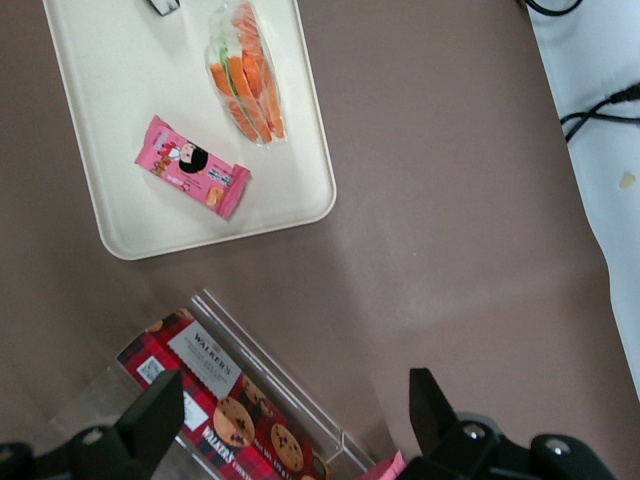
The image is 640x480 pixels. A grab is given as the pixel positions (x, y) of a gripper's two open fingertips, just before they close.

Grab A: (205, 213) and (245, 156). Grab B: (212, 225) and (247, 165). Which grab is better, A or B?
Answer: A

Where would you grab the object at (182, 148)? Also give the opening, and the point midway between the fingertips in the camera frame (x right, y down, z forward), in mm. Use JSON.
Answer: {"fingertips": [[178, 197], [210, 141]], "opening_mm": 70, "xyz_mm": [-142, -78, 421]}

